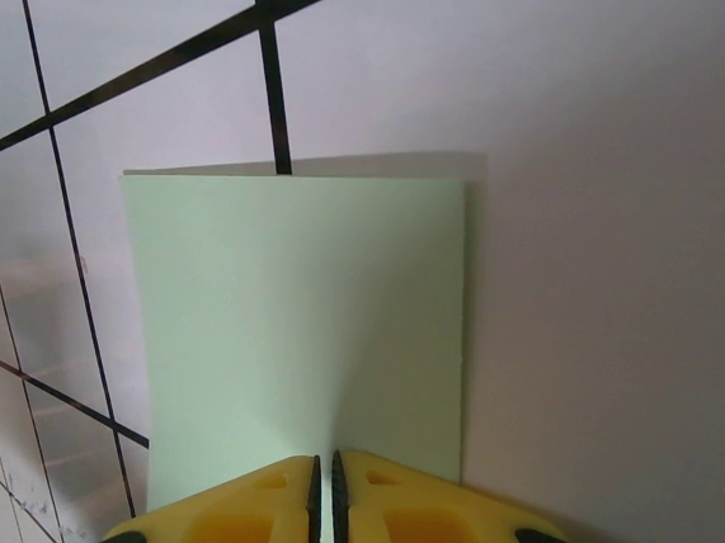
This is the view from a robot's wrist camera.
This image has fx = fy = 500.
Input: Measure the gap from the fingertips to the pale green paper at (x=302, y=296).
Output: 3.4 cm
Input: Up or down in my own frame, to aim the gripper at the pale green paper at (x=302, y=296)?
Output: up
